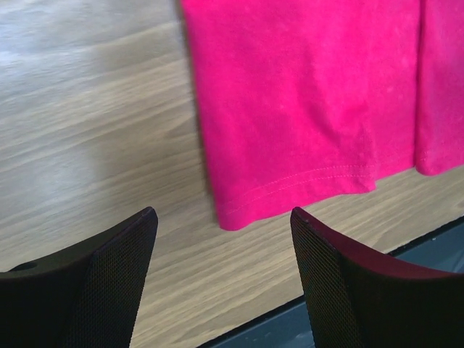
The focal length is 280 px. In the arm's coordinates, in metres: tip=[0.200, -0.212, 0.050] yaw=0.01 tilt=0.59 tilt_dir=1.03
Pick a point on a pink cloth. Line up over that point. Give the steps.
Pink cloth: pixel (307, 83)
Going straight down, the gripper lands at: (204, 185)
Gap right in the image ≈ 0.066 m
Gap up in the image ≈ 0.061 m
Image right, in the arm's axes = (cos(yaw), sin(yaw)) = (cos(0.01), sin(0.01)) = (1.000, 0.010)
Image up, in the arm's axes = (-sin(yaw), cos(yaw)) = (-0.010, 1.000)
Move = gap right × image right + gap up × image up = 0.066 × (1.000, 0.010) + 0.061 × (-0.010, 1.000) = (0.065, 0.062) m
Target = tip + move = (0.200, -0.212) + (0.065, 0.062) = (0.265, -0.150) m
Length of the move = √(0.065² + 0.062²) = 0.090 m
Already lined up (within 0.02 m)? 0.090 ≥ 0.02, so no
